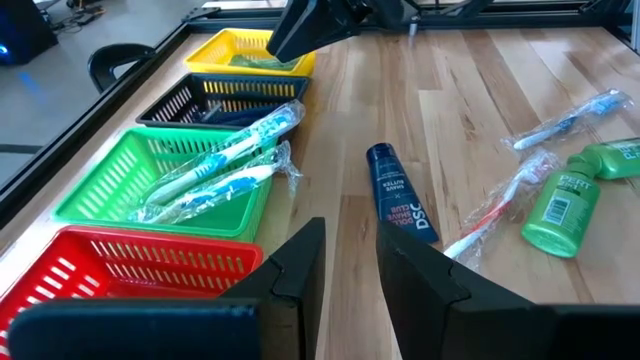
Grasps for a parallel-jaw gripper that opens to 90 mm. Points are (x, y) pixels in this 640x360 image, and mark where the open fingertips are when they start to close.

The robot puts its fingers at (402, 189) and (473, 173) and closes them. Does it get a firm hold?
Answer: No

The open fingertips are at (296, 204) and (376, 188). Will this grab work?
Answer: No

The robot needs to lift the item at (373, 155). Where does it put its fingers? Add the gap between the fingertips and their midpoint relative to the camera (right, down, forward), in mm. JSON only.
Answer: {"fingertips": [[350, 198], [423, 179]], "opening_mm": 73, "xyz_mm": [61, 6, 301]}

